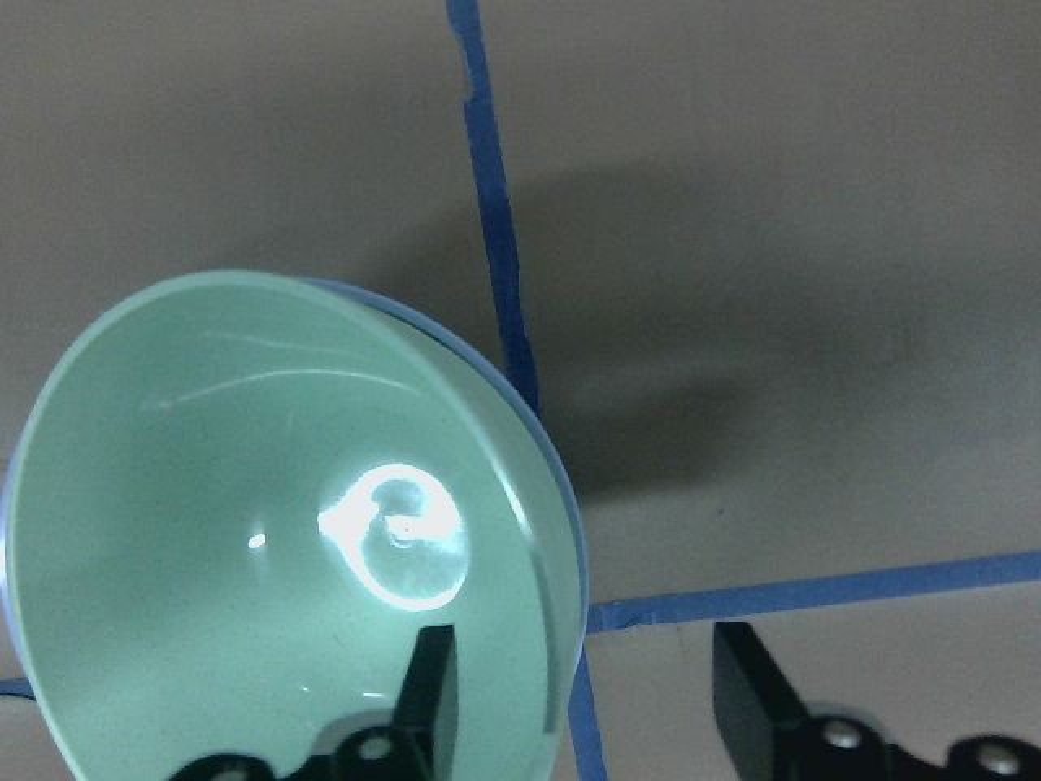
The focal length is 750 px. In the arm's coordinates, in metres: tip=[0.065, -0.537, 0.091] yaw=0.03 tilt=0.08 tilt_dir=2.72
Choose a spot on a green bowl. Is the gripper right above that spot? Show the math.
Green bowl: at (272, 475)
Going straight down, the gripper lands at: (583, 620)
Gap right in the picture ≈ -0.099 m
Gap up in the picture ≈ 0.026 m
Picture right, in the arm's axes = (cos(yaw), sin(yaw)) = (cos(0.03), sin(0.03)) = (1.000, 0.030)
Picture up, in the arm's axes = (-sin(yaw), cos(yaw)) = (-0.030, 1.000)
Move = gap right × picture right + gap up × picture up = -0.099 × (1.000, 0.030) + 0.026 × (-0.030, 1.000) = (-0.100, 0.023) m
New position = tip + move = (0.065, -0.537) + (-0.100, 0.023) = (-0.035, -0.514) m
Length of the move = √((-0.100)² + 0.023²) = 0.103 m
Lined up (within 0.02 m)? 0.103 ≥ 0.02, so no
